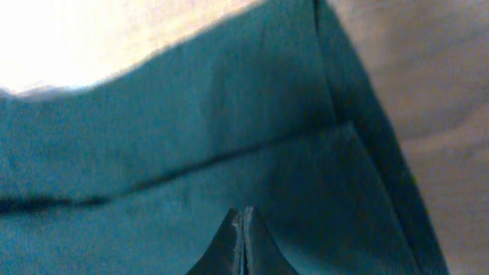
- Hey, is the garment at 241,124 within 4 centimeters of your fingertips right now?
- No
